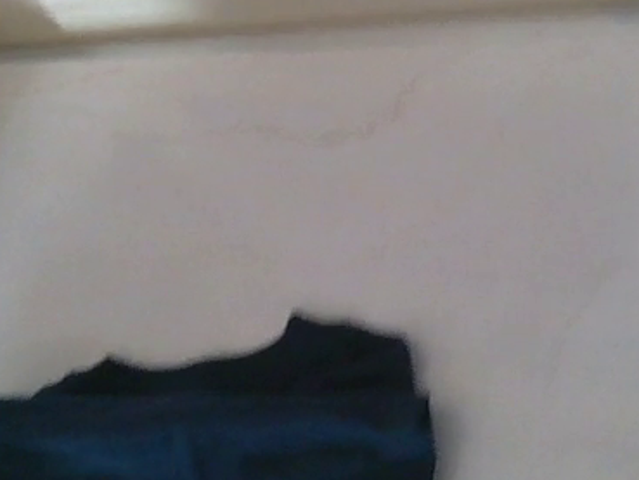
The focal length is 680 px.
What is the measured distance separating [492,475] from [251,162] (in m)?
0.249

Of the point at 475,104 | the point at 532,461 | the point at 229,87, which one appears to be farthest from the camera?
the point at 229,87

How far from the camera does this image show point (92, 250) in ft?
1.609

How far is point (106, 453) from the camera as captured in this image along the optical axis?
0.402 meters

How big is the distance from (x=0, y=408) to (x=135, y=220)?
14.5 cm

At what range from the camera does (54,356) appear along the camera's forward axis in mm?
471

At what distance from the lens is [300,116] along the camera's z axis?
1.473 ft

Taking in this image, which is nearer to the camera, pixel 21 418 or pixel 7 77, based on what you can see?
pixel 21 418

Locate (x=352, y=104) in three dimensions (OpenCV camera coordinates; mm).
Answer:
(21, -84, 433)

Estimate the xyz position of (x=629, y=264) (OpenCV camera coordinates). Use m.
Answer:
(0.152, 0.012, 0.321)

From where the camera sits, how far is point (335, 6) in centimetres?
46.1

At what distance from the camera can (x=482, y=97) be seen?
0.393 meters

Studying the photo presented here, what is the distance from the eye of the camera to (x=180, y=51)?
525 millimetres

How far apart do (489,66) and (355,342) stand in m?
0.179

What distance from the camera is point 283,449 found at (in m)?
0.364

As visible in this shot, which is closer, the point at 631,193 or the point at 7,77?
the point at 631,193

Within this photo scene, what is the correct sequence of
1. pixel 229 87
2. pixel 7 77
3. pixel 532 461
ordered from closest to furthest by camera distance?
pixel 532 461 → pixel 229 87 → pixel 7 77

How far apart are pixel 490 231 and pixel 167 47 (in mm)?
303

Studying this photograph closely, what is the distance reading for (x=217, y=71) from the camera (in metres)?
0.500

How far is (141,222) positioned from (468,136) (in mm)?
230

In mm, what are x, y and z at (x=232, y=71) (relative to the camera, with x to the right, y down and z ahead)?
(-59, -117, 492)

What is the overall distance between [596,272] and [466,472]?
0.385 ft

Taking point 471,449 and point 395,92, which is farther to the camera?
point 395,92
